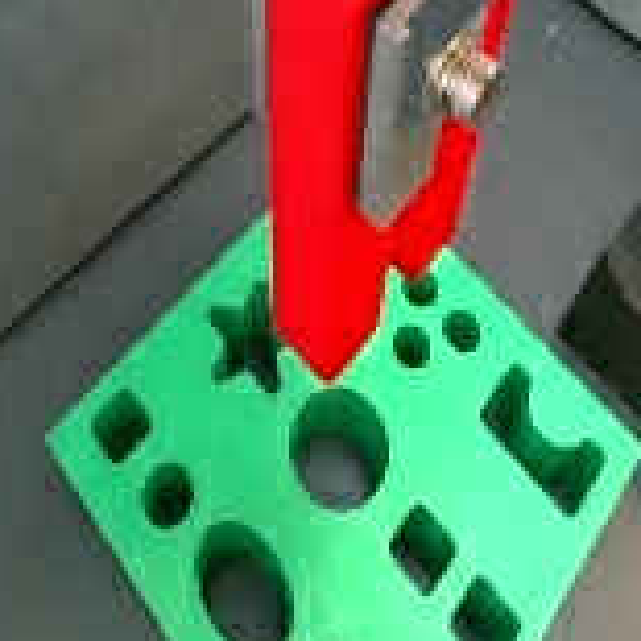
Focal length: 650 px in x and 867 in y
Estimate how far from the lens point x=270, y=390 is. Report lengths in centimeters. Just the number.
41.1

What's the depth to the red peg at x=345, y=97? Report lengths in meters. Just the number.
0.128

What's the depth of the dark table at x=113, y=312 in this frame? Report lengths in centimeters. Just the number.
42.6

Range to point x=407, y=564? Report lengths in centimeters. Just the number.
37.3

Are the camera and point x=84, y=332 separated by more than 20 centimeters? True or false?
True

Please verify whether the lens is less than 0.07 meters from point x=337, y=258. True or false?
False

